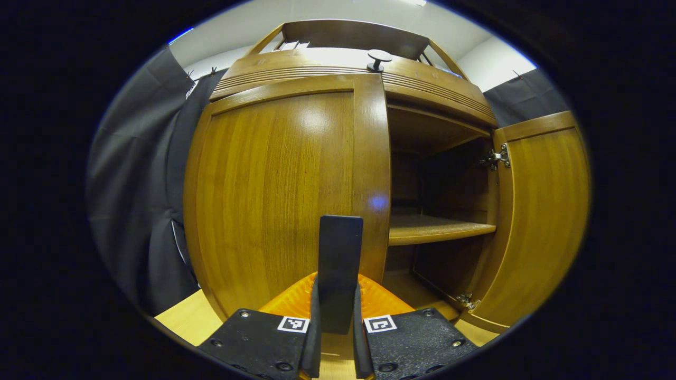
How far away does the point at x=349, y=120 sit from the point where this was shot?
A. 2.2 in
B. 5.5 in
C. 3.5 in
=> B
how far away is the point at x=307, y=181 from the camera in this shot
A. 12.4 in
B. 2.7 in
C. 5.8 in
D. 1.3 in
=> C
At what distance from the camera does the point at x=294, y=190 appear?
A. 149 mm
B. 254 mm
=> A
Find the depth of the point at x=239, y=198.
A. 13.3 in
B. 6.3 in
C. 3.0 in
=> B
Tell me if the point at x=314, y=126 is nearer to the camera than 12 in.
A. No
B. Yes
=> B
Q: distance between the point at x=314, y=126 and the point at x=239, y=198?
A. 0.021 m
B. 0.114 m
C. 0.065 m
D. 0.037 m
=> B
